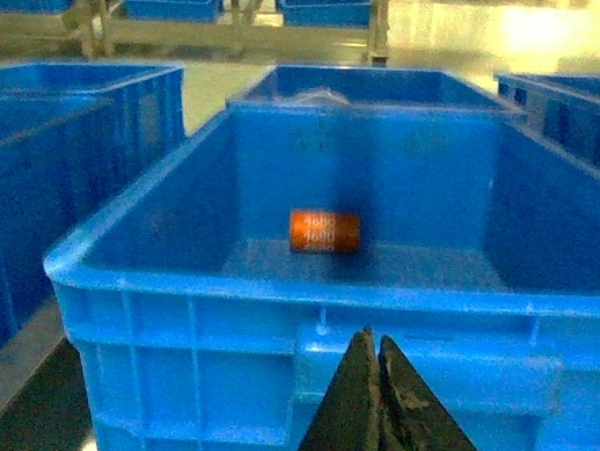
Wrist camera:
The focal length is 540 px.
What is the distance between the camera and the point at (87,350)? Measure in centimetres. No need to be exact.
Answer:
24 cm.
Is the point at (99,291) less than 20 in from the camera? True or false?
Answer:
True.
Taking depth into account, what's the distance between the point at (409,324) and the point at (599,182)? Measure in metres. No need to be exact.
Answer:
0.24 m.
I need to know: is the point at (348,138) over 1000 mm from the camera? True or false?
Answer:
False.
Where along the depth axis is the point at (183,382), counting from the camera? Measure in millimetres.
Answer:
236 mm.
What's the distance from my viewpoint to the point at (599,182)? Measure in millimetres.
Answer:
377 mm.
